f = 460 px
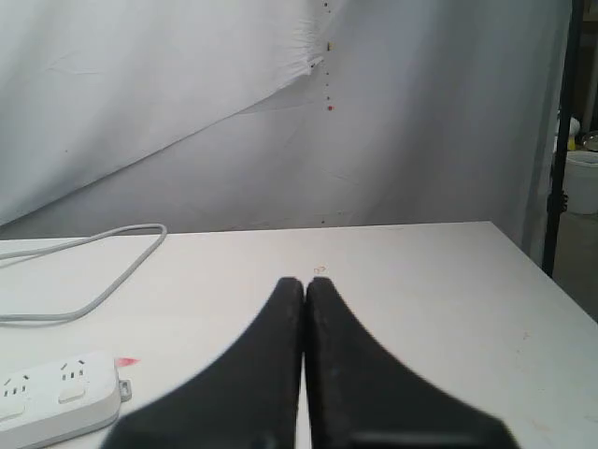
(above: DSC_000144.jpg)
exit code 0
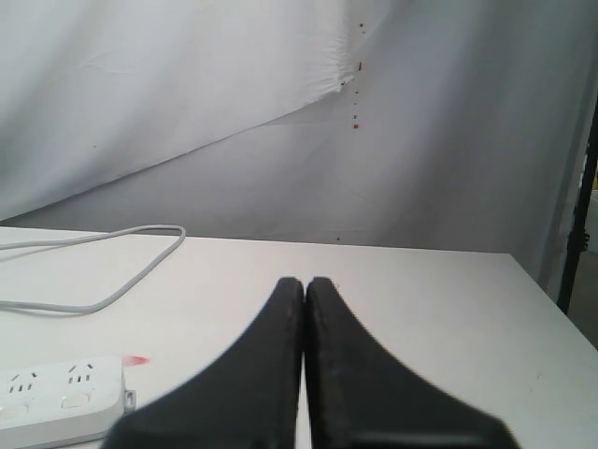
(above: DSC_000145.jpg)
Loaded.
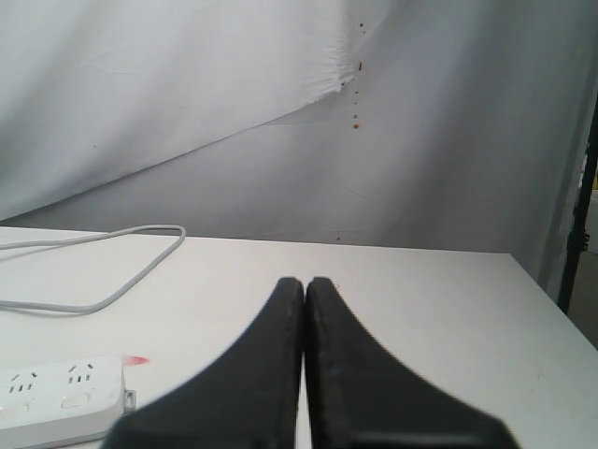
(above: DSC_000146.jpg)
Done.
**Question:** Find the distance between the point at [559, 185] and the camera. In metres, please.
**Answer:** Approximately 0.733 m.

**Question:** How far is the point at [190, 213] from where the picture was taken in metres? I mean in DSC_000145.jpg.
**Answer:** Approximately 0.773 m.

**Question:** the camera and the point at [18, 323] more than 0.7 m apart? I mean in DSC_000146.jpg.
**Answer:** No.

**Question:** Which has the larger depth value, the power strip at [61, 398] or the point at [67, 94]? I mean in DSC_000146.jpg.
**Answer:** The point at [67, 94].

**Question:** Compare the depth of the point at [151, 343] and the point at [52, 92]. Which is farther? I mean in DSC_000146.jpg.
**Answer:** The point at [52, 92].

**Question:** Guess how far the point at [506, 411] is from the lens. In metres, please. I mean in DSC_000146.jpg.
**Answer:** Approximately 0.393 m.

